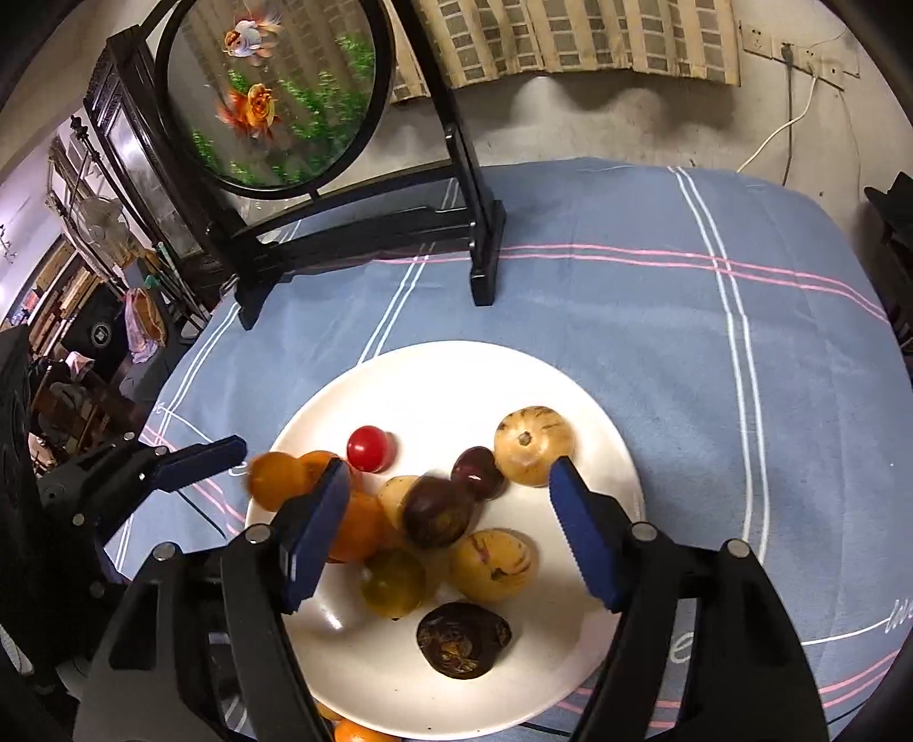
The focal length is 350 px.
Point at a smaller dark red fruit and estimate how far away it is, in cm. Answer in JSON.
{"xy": [477, 472], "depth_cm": 19.0}
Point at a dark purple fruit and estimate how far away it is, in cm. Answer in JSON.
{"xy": [437, 511], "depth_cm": 16.9}
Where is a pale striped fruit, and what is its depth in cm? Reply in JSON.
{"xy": [494, 565], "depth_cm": 15.3}
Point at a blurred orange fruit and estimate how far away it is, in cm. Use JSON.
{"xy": [277, 480], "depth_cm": 17.3}
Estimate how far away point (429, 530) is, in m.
0.166
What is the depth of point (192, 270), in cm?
137.0
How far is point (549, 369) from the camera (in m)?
0.207
